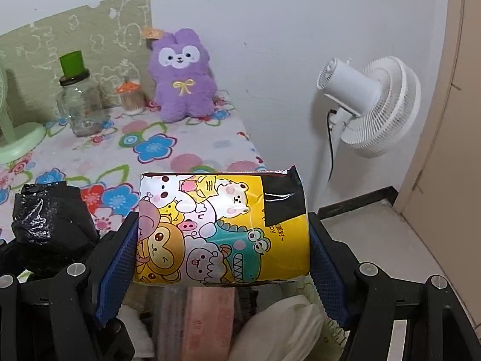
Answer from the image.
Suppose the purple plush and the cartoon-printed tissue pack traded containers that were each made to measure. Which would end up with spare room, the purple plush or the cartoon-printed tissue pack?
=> the cartoon-printed tissue pack
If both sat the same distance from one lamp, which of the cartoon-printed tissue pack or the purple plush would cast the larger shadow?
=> the purple plush
